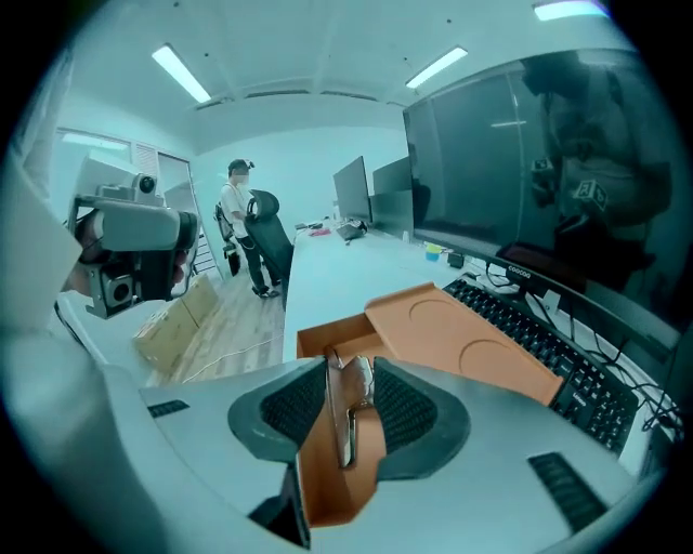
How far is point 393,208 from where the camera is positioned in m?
0.862

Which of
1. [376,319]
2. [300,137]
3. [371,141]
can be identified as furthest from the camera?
[371,141]

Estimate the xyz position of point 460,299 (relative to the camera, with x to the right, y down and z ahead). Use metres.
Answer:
(0.230, 0.047, 0.294)

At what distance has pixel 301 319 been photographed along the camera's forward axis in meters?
0.369

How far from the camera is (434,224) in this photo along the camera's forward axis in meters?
0.386

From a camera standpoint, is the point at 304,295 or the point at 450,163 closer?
the point at 450,163

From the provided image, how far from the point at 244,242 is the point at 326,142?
8.219 ft

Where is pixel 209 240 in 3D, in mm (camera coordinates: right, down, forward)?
(-2620, -671, 2518)

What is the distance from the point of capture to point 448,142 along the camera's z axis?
0.253m

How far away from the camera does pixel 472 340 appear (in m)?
0.166

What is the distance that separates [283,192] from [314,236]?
209.8 centimetres

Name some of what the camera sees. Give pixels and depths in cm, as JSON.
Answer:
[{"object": "orange container", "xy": [478, 345], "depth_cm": 15.7}]

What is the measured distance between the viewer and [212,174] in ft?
7.203

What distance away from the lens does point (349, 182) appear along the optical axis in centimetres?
103.9

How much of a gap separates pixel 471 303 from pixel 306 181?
3225 millimetres

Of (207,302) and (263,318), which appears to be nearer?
(263,318)

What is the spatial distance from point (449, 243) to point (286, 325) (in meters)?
0.437

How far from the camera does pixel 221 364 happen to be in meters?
1.071
